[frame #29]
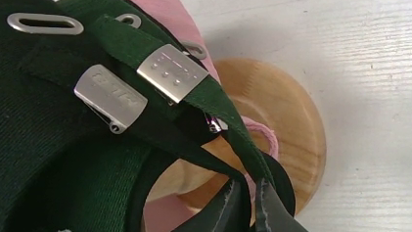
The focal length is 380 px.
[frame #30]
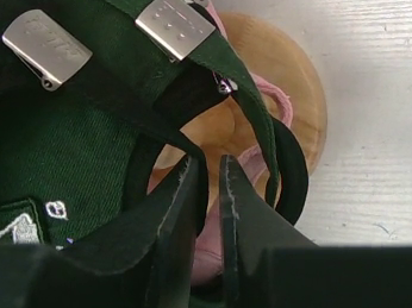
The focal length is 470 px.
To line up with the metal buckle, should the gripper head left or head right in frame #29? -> left
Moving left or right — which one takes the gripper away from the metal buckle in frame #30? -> right
